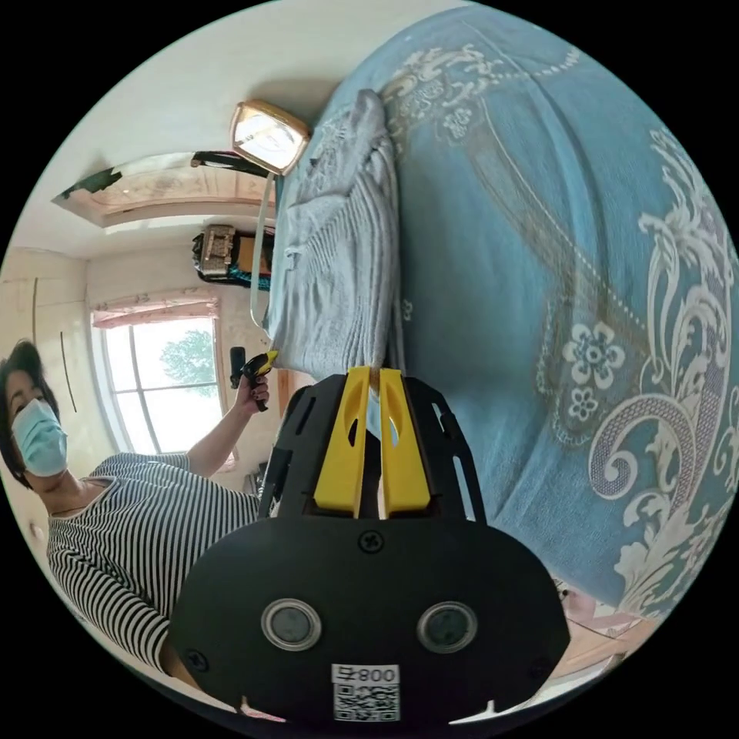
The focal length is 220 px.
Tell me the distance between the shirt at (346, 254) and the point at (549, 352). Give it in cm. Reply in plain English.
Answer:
Straight-line distance, the shirt at (346, 254) to the point at (549, 352): 27.0cm.
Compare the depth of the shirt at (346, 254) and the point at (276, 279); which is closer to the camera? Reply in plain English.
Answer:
Depth-wise, of the shirt at (346, 254) and the point at (276, 279), the nearer is the shirt at (346, 254).
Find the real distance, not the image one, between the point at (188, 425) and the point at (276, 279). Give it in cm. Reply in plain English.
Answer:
The 3D distance between the point at (188, 425) and the point at (276, 279) comes to 340.6cm.
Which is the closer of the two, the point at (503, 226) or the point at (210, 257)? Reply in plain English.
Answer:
Of the point at (503, 226) and the point at (210, 257), the lower depth value goes to the point at (503, 226).
